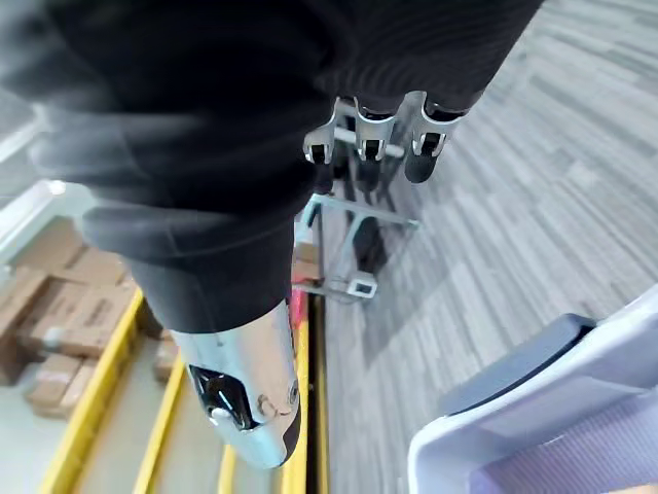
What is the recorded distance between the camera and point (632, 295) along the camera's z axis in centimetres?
62.1

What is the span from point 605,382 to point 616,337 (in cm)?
3.8

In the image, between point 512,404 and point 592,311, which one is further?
point 592,311

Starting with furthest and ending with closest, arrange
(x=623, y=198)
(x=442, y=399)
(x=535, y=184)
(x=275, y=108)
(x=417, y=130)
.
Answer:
1. (x=535, y=184)
2. (x=623, y=198)
3. (x=442, y=399)
4. (x=417, y=130)
5. (x=275, y=108)

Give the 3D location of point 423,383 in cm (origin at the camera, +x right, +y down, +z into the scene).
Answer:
(38.6, 47.7, 118.3)

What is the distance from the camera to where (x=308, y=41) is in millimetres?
45

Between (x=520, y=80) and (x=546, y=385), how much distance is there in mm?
1178

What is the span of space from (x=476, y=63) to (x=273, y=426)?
9.5 centimetres

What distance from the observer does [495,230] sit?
1.00 meters

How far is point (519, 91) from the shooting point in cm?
103.1

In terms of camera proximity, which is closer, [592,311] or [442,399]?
[442,399]

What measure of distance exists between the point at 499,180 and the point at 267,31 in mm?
1183

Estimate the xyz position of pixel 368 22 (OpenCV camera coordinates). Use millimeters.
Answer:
(7, -36, 48)

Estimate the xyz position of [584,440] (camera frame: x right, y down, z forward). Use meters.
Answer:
(0.200, 0.140, 0.234)

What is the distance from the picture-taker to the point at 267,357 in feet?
0.23

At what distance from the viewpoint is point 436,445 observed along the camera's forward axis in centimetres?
32.6

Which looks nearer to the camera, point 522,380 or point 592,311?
point 522,380

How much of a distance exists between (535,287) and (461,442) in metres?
0.69

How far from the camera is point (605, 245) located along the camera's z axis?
2.278 feet

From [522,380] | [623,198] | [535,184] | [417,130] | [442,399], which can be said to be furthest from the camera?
[535,184]

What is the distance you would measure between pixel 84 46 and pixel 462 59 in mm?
62

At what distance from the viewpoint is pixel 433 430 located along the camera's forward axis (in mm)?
322

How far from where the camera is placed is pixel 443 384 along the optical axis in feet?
3.54
